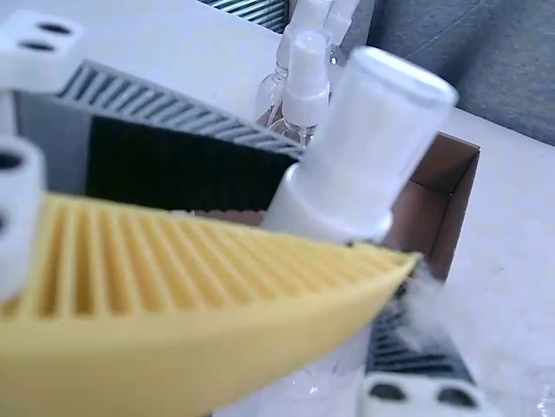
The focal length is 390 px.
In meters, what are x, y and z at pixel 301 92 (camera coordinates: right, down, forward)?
(0.012, -0.087, 0.295)

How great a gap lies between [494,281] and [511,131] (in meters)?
0.247

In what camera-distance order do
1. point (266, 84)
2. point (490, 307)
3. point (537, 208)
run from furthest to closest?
point (266, 84) > point (537, 208) > point (490, 307)

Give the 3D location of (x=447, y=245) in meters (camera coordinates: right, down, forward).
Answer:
(0.124, 0.028, 0.301)

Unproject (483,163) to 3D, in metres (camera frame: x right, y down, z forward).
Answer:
(0.210, -0.048, 0.415)

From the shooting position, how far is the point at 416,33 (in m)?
0.445

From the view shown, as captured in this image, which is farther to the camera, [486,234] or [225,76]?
[225,76]

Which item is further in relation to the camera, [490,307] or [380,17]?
[380,17]

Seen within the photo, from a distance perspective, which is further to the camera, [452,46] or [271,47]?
[271,47]

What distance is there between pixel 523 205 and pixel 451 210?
0.292 ft

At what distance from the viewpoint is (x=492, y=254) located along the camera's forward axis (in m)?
0.324

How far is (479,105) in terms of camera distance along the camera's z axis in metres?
0.443

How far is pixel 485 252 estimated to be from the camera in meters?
0.325

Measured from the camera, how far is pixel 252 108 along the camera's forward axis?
442 millimetres

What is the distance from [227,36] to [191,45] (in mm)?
62

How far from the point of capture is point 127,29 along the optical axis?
1.796 ft

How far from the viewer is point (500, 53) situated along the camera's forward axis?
16.06 inches

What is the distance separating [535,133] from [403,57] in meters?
0.169

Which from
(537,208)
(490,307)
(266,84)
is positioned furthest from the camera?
(266,84)

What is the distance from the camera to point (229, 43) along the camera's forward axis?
1.817ft

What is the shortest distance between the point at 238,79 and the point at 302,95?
21.6 cm

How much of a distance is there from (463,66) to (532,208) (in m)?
0.173

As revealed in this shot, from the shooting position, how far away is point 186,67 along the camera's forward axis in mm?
491
